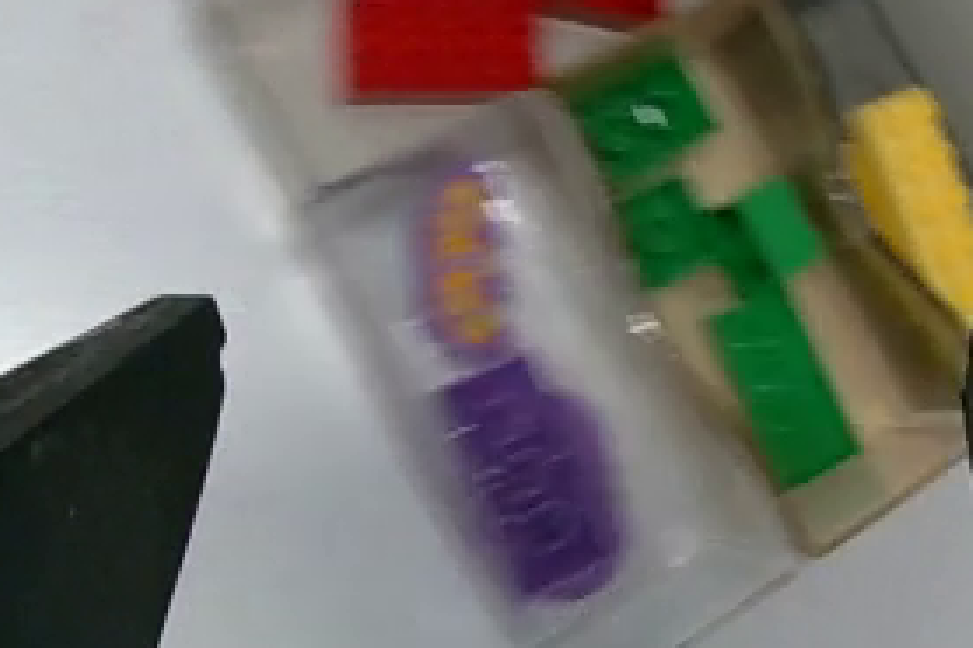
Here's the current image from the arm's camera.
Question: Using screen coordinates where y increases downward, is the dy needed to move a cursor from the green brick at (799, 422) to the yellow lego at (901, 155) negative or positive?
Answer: negative

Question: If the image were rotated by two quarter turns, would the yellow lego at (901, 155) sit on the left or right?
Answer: left

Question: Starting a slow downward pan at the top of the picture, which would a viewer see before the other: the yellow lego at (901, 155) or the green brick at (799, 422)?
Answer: the yellow lego

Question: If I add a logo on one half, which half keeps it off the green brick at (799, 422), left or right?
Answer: left

